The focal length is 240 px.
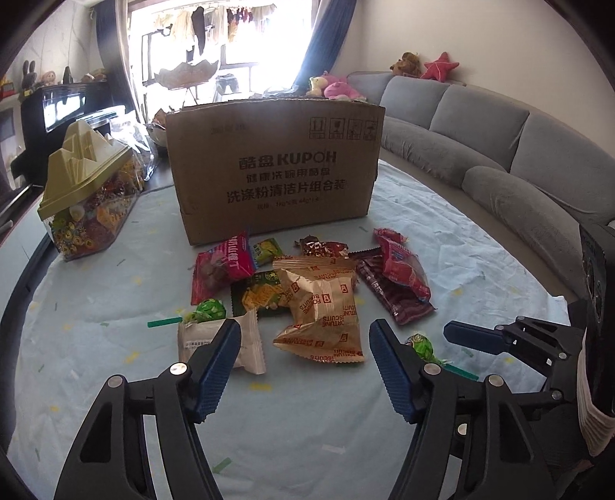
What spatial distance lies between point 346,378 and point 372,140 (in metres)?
0.239

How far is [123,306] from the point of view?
0.181m

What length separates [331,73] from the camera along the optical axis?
2191 mm

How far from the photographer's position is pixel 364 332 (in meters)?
0.179

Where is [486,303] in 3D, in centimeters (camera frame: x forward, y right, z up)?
(19.7, 19.7, -4.5)

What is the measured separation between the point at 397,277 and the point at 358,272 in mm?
45

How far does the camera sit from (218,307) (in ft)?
0.560

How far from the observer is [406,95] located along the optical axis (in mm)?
1476

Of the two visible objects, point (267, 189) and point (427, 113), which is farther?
point (427, 113)

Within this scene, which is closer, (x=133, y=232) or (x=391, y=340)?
(x=391, y=340)

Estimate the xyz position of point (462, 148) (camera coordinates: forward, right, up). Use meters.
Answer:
(0.845, 0.748, 0.536)

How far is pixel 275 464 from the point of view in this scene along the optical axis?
10.2cm

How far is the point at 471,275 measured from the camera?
0.230 m

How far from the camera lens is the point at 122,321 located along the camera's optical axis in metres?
0.168

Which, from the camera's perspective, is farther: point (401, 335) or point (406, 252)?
point (406, 252)

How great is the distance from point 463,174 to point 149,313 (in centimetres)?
106.0

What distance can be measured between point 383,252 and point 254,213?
141mm

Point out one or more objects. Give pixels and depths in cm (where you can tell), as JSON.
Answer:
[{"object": "gold biscuit bag", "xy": [323, 308], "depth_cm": 14.9}, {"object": "white packet", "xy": [246, 342]}, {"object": "yellow-green lid", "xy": [88, 192]}, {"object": "grey sofa", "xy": [519, 154]}, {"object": "cardboard box", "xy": [275, 165], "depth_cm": 22.1}, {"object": "green lollipop", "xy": [421, 346]}]
